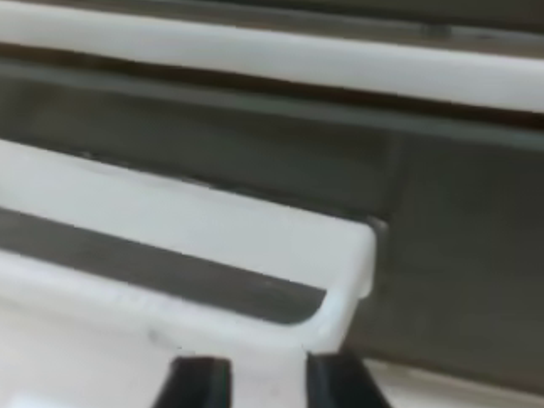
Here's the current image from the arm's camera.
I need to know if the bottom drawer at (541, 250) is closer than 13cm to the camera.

No.

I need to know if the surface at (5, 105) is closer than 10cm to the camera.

No.

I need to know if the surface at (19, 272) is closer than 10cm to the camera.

No.

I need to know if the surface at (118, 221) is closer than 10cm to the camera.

No.

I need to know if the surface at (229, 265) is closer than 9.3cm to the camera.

No.

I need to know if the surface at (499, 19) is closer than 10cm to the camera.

No.

